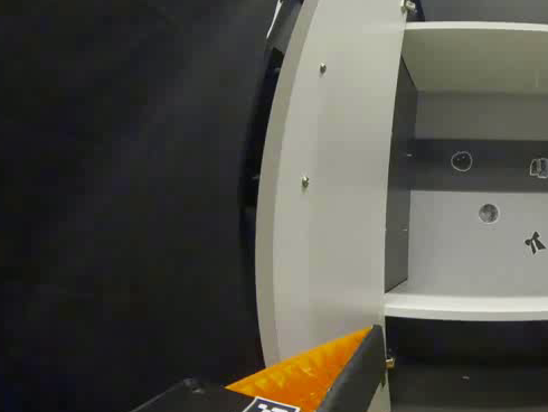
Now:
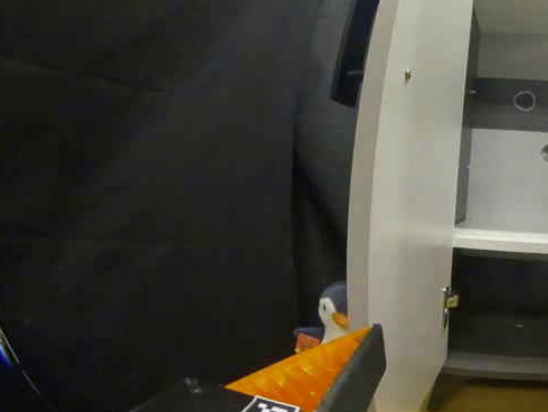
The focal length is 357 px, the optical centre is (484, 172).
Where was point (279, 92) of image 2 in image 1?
[225, 146]
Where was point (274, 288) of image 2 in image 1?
[230, 340]
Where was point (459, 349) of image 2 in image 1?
[404, 403]
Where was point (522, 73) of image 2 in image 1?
[460, 132]
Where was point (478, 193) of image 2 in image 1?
[416, 256]
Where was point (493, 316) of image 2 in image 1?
[441, 369]
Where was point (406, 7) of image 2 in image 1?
[299, 112]
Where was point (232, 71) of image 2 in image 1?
[179, 126]
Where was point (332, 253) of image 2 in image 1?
hidden
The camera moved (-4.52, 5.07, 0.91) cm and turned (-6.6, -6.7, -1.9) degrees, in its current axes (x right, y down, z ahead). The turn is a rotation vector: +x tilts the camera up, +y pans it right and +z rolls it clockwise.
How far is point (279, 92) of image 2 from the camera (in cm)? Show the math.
Same point in image 1: (225, 146)
Lens distortion: too large to triangulate
Depth: about 84.2 cm
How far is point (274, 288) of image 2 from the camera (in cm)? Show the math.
Same point in image 1: (230, 340)
Lens distortion: too large to triangulate
Depth: about 79.3 cm
